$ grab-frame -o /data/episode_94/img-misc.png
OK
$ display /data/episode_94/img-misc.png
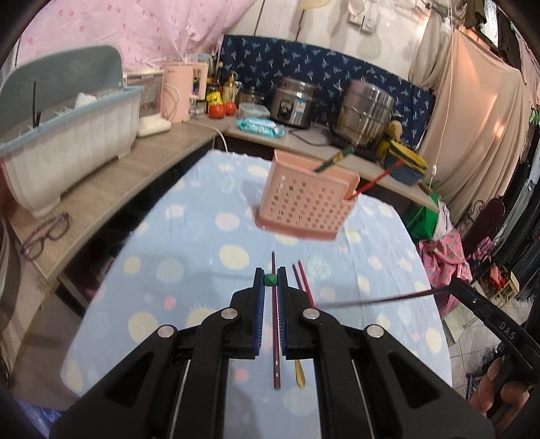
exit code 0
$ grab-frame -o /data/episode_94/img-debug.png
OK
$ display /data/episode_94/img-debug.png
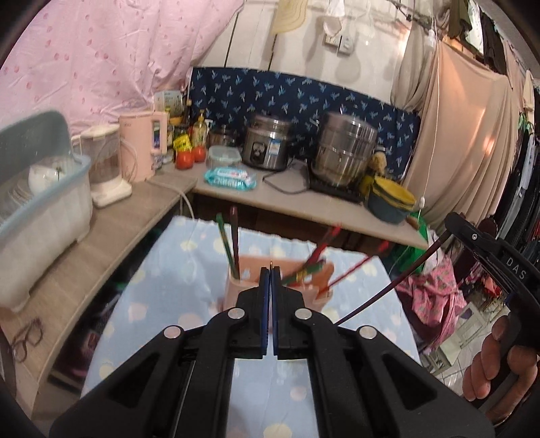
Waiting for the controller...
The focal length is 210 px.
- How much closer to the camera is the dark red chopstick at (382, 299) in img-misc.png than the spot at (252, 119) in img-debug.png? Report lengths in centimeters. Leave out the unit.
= 56.8
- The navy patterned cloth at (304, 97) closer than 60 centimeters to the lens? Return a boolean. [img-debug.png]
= False
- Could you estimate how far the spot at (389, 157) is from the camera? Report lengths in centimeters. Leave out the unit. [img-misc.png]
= 85.9
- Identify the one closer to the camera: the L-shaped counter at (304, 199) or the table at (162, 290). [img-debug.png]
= table
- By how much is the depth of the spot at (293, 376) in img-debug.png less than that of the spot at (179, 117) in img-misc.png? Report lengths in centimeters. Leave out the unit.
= 40.0
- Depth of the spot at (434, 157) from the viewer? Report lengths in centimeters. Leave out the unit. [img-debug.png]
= 90.6
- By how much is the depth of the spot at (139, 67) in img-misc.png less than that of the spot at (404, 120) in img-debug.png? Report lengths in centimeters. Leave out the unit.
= 43.5
